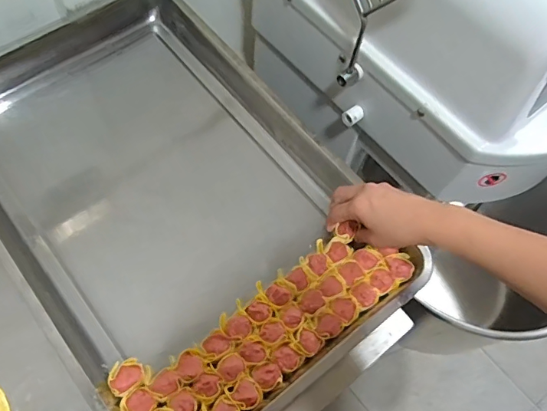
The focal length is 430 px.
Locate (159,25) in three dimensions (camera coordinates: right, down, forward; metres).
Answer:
(-0.175, -0.272, 0.683)

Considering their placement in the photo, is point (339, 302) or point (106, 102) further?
point (106, 102)

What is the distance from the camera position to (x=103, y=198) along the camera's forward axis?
0.58m

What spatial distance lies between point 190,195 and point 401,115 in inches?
12.64

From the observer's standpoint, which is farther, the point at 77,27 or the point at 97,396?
the point at 77,27

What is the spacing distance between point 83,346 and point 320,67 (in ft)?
1.71

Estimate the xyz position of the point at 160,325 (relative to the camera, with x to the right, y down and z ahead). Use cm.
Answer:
(-13.4, 14.2, 49.6)

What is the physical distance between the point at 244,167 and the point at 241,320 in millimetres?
224

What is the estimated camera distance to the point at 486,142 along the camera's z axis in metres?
0.55

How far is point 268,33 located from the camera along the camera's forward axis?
0.75 meters

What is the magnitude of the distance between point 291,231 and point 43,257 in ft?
1.00

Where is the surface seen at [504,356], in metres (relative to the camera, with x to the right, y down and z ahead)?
(0.678, 0.445, 1.270)

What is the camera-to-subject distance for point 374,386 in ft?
4.00

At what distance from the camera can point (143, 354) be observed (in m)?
0.47

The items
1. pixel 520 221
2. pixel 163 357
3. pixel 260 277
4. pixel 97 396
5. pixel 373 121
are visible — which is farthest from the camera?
pixel 520 221

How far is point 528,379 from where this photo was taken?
4.077 ft

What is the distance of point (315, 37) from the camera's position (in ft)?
2.21

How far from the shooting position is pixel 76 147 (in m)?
0.61

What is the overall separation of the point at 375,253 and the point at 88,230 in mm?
361

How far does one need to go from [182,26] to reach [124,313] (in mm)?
430

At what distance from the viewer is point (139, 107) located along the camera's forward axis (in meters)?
0.65

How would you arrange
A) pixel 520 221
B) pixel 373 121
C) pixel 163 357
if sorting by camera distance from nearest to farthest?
pixel 163 357
pixel 373 121
pixel 520 221

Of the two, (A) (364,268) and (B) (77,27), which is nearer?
(A) (364,268)
